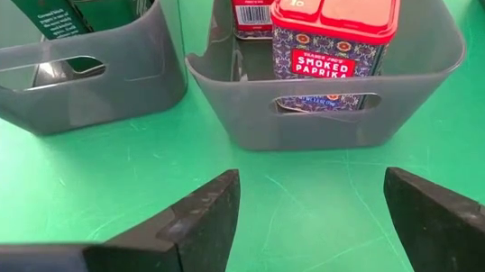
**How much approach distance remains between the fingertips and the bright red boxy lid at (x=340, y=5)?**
7.6 cm

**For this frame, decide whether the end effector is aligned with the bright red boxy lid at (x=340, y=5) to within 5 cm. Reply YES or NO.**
NO

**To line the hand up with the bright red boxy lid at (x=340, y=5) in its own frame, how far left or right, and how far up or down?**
right: 2.0 cm; up: 6.6 cm

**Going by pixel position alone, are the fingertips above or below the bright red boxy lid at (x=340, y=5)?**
below

